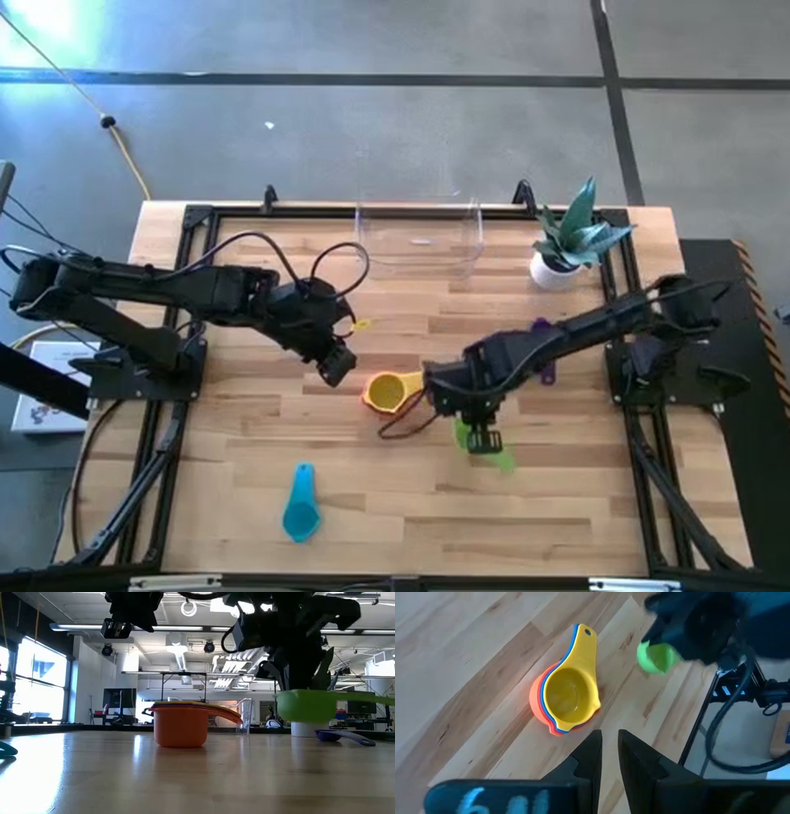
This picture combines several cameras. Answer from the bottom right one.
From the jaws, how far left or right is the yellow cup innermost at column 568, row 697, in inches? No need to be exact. My estimate is 2 inches left.
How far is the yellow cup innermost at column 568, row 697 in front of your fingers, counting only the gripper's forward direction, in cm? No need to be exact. It's 17 centimetres.
